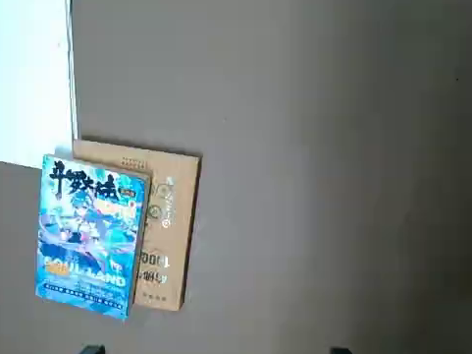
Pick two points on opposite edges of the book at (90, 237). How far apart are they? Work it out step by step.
Physical size ≈ 14.8 cm
Edge pixels: (39, 230), (141, 245)
Size in the image = sqrt((141 - 39)^2 + (245 - 230)^2) = 103 px
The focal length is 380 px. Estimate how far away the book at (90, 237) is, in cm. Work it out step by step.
Depth = focal length * physical size / size in the image = 380 * 14.8 / 103 = 54.6 cm
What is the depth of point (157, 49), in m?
0.486
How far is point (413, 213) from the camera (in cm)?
53.1
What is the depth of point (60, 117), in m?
0.514
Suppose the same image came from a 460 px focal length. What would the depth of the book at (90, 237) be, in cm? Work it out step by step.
Depth = focal length * physical size / size in the image = 460 * 14.8 / 103 = 66.1 cm
